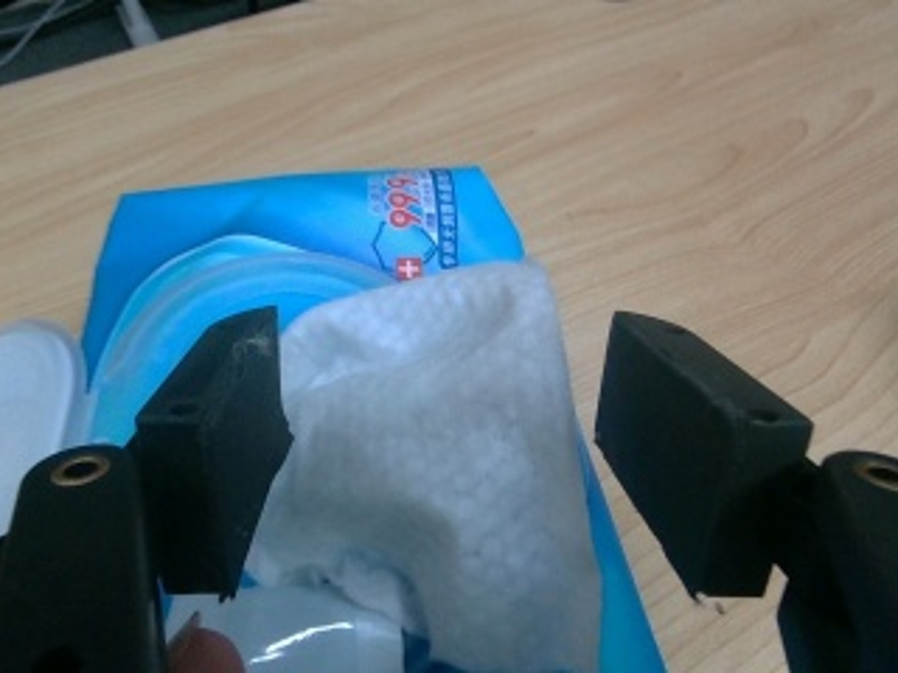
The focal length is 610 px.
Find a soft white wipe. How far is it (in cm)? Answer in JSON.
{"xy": [425, 508], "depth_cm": 8.3}
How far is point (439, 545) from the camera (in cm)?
8.5
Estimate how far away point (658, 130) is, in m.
0.295
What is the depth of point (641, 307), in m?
0.229
